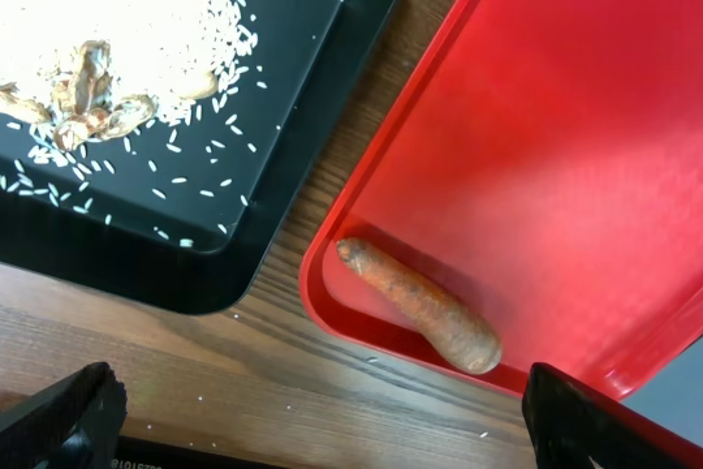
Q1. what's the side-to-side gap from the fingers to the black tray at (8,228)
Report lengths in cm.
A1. left by 13.8 cm

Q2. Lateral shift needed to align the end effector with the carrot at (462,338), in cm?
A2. right by 8.1 cm

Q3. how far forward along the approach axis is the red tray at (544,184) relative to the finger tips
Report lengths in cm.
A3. 15.8 cm

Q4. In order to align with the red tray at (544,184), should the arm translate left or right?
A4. right

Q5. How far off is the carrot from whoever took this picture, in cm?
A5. 24.3 cm

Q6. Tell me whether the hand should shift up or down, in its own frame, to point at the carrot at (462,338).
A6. down

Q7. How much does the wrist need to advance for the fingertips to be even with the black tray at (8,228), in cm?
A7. 9.5 cm

